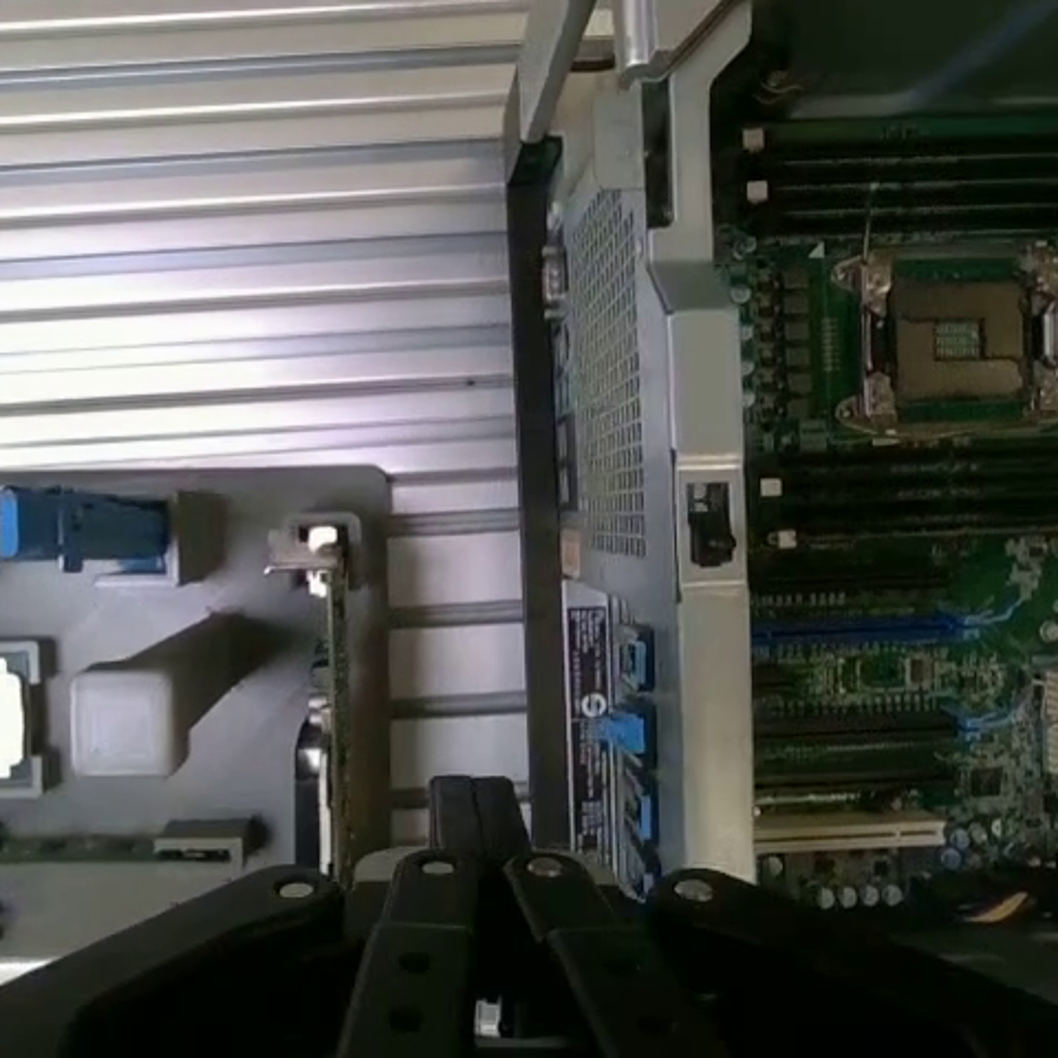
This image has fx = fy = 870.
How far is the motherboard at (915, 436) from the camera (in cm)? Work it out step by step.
True span: about 31.4 cm
Opposite edges: (915, 122), (915, 898)
Span in the image = 898 - 122 = 776 px
Depth = focal length * true span / span in the image = 870 * 31.4 / 776 = 35.2 cm
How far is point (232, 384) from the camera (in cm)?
37.4
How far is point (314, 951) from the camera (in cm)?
9.6
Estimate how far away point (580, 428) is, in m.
0.31
